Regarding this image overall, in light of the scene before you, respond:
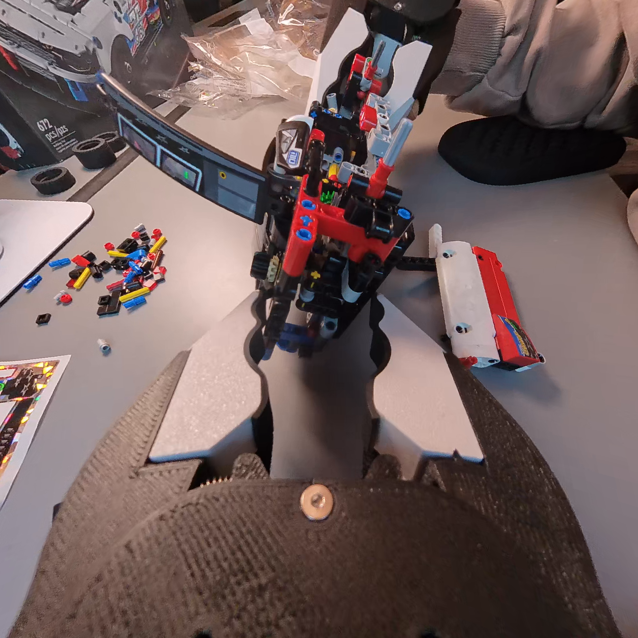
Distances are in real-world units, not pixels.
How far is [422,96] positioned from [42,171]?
45.9 centimetres

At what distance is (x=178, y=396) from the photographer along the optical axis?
76 mm

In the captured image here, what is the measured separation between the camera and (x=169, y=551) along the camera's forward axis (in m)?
0.044

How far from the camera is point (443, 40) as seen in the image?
20.8 cm

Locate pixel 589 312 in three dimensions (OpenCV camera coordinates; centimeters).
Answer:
(19.4, -0.5, 19.2)

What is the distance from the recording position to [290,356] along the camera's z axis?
18.7 cm

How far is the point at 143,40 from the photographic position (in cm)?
44.5

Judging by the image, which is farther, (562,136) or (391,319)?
(562,136)

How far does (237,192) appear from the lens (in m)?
0.107

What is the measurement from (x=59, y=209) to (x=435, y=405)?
43.3 cm

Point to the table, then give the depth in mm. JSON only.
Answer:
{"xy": [552, 449], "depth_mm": 145}

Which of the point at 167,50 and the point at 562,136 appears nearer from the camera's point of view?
the point at 562,136

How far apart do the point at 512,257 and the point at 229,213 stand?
276 millimetres

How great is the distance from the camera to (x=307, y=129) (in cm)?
11.9

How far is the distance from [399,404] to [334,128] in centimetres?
19.3

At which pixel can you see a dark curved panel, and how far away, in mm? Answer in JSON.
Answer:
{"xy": [186, 165], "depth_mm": 104}

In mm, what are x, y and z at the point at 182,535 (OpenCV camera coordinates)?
(-23, 37, 46)

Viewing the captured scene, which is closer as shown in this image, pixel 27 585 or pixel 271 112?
pixel 27 585

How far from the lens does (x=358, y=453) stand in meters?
0.150
